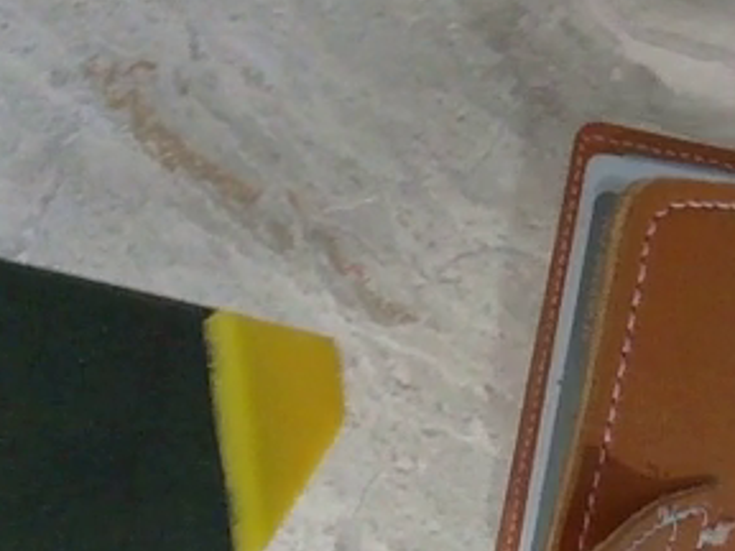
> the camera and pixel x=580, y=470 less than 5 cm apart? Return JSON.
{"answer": false}
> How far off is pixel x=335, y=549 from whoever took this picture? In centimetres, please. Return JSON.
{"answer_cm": 25.3}
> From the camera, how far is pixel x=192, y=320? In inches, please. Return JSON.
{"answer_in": 5.3}
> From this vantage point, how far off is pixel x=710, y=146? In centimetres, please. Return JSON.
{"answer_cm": 19.4}
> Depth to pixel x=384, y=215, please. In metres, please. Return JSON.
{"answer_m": 0.240}
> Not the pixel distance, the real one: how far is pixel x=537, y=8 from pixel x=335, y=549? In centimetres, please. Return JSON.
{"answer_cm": 14.0}
